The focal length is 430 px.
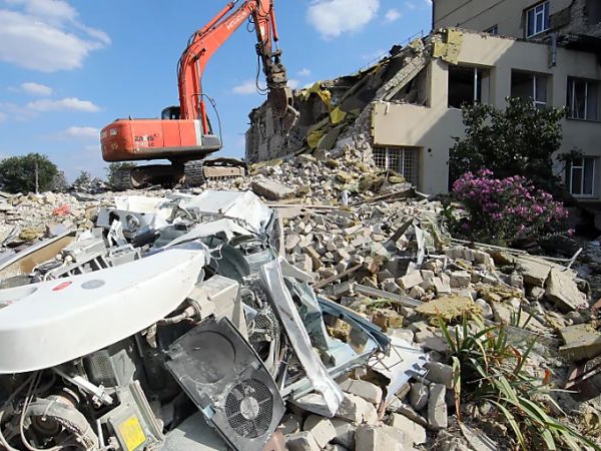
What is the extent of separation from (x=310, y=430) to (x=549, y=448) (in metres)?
1.51

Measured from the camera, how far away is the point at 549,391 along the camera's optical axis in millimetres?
3576

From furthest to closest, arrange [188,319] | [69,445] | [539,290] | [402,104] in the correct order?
[402,104], [539,290], [188,319], [69,445]

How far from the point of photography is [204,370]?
2.30 meters

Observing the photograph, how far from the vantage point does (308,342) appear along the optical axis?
2.75m

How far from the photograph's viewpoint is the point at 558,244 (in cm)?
864

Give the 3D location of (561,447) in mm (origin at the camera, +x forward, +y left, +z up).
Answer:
(3096, -1715, -1474)

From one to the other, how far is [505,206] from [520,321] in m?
3.32

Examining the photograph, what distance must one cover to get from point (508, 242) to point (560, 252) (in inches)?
55.1

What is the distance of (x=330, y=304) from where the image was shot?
3715mm

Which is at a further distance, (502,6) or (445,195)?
(502,6)

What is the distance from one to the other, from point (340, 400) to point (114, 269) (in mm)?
1566

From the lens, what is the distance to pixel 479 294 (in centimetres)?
544

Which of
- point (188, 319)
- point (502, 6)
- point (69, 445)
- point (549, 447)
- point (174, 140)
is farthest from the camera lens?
point (502, 6)

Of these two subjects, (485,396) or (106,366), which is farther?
(485,396)

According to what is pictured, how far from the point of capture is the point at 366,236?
706cm

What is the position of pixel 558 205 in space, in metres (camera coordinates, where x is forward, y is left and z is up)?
(8.31, -4.55, 0.35)

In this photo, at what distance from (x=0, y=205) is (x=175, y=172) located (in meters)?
4.60

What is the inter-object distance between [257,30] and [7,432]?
13628 millimetres

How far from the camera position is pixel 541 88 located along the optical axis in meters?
16.8

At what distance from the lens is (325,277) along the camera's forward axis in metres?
5.66

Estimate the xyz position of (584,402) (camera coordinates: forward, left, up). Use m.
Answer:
(3.74, -2.24, -1.41)

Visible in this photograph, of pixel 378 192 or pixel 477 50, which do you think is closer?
pixel 378 192
